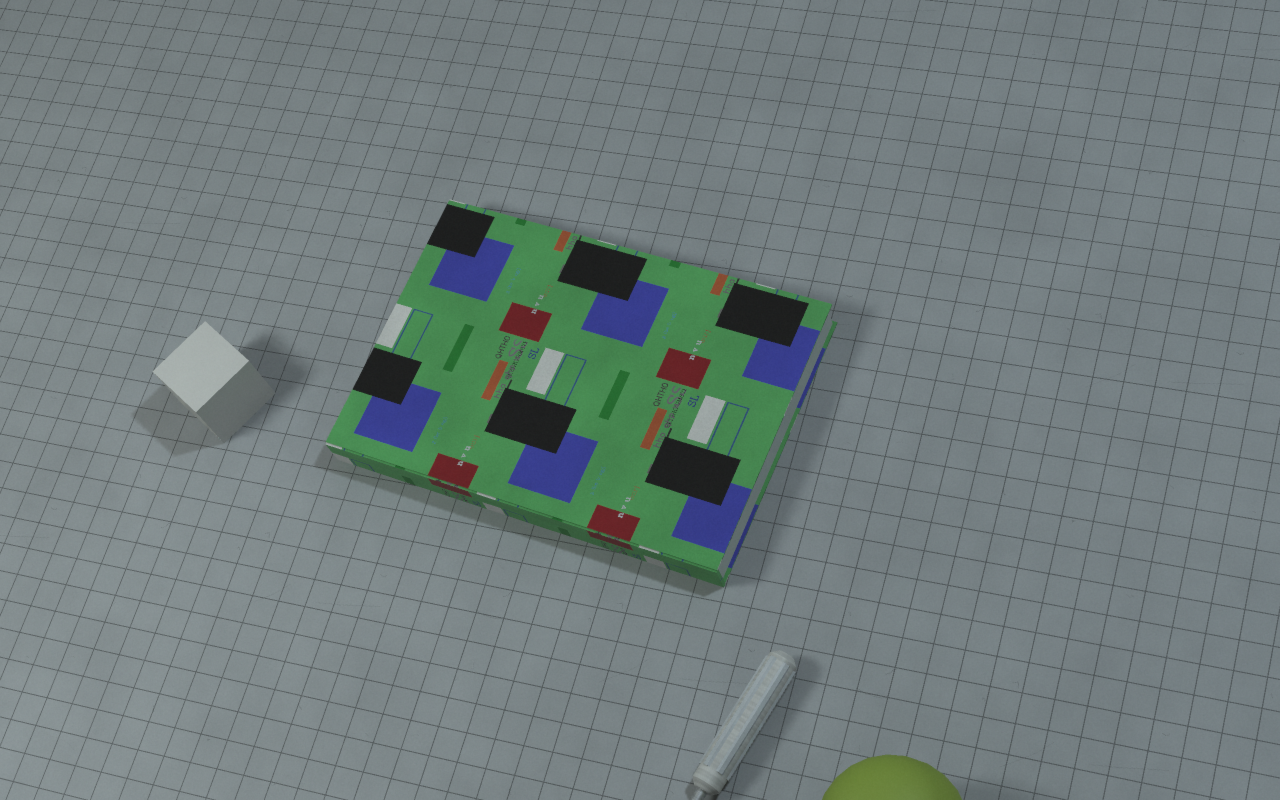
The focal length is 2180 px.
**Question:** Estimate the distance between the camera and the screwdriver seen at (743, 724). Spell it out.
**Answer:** One hundred one centimetres

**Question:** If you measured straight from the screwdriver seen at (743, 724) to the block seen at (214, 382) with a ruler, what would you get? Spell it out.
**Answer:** Thirty-three centimetres

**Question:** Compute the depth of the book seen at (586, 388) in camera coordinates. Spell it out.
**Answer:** One hundred ten centimetres

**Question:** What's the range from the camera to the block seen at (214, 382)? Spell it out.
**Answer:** One hundred thirteen centimetres

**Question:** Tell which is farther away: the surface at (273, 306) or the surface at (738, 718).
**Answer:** The surface at (273, 306)

